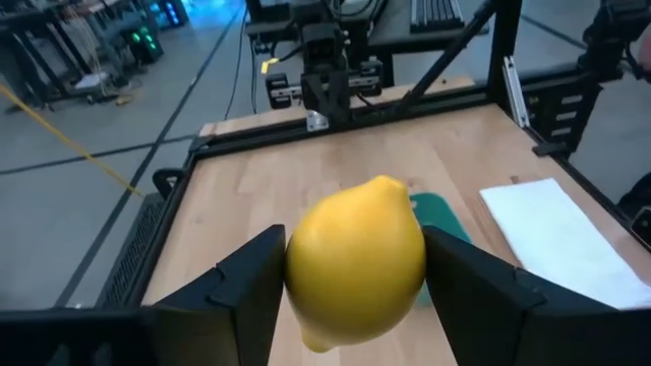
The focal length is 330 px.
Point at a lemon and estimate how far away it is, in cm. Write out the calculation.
Location: (356, 260)
Edge pixels: (332, 195), (379, 336)
Size in the image = √((379 - 332)² + (336 - 195)²) = 149 px
True size ≈ 4.1 cm
Depth = focal length · true size / size in the image = 330 · 4.1 / 149 = 9.1 cm
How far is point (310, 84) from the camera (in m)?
0.483
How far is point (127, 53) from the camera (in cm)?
459.2
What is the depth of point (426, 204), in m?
0.499
